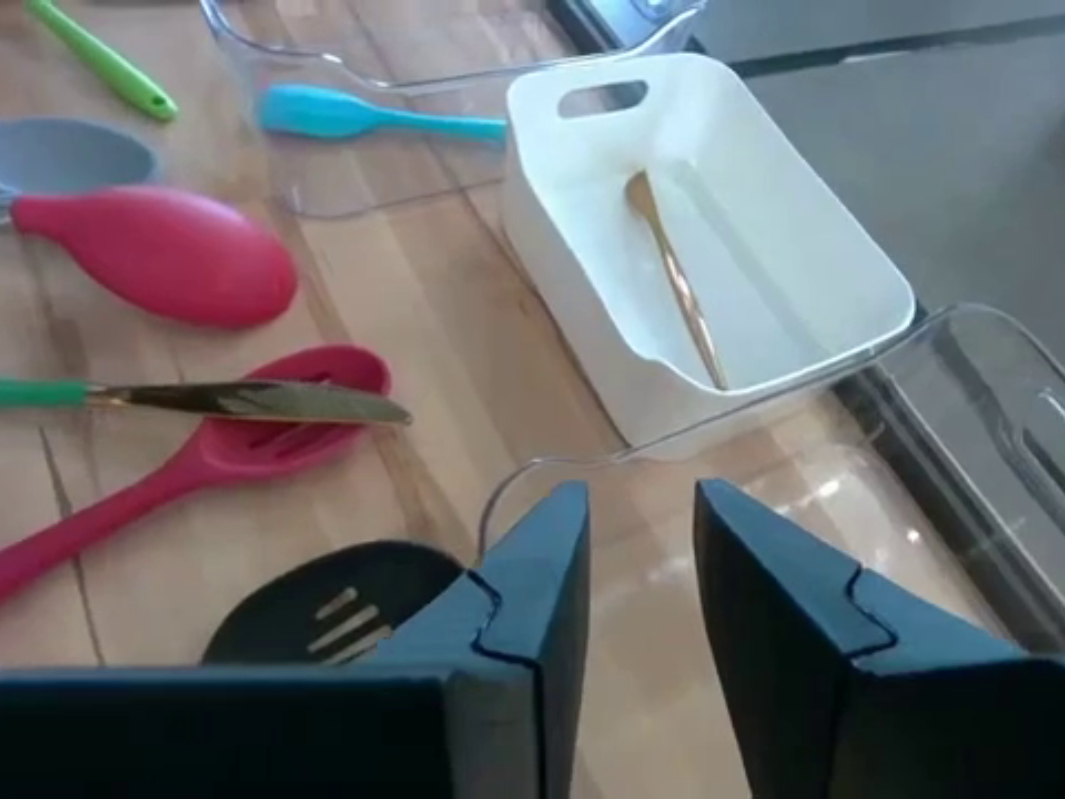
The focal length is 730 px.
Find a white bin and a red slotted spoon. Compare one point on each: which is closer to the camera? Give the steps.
White bin: pixel (813, 211), depth ≈ 37.1 cm
Red slotted spoon: pixel (216, 453), depth ≈ 29.2 cm
Depths: 29.2 < 37.1
Closer to the camera: red slotted spoon
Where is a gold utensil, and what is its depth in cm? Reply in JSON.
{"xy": [673, 276], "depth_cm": 39.6}
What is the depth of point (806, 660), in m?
0.069
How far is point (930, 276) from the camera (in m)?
1.813
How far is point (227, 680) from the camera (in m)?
0.034
